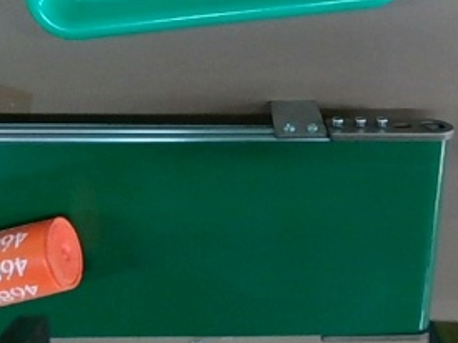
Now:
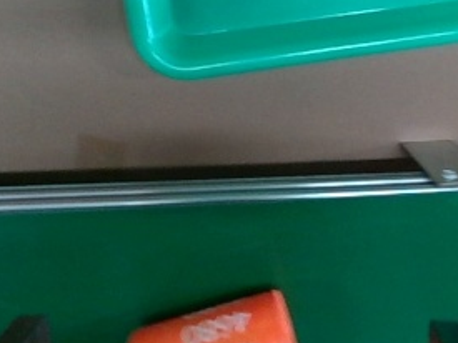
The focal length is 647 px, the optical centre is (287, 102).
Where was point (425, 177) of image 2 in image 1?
[271, 129]
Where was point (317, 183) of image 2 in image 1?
[176, 130]
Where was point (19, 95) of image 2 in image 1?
out of view
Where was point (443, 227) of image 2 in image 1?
[283, 172]
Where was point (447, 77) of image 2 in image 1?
[308, 45]
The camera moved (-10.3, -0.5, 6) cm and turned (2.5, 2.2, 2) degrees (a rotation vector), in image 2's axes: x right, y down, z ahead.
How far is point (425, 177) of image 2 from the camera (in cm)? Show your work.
In image 1: (271, 129)
Lens distortion: small
With the camera's turn undone = (271, 129) rotated by (-2.5, -2.2, -2) degrees = (247, 158)
Shift in x = 247 - 425 = -178 px
Pixels from centre = 247 - 287 = -40 px
Depth = (focal length * move right - pixels from centre * move ahead) / shift = (647 * (-10.3) - (-40) * 6) / (-178) = (-6664.1 - (-240)) / (-178) = -6424.1 / (-178) = 36.1 cm
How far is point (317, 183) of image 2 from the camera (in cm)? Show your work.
In image 1: (176, 130)
Lens distortion: small
With the camera's turn undone = (176, 130) rotated by (-2.5, -2.2, -2) degrees = (151, 163)
Shift in x = 151 - 317 = -166 px
Pixels from centre = 151 - 287 = -136 px
Depth = (focal length * move right - pixels from centre * move ahead) / shift = (647 * (-10.3) - (-136) * 6) / (-166) = (-6664.1 - (-816)) / (-166) = -5848.1 / (-166) = 35.2 cm
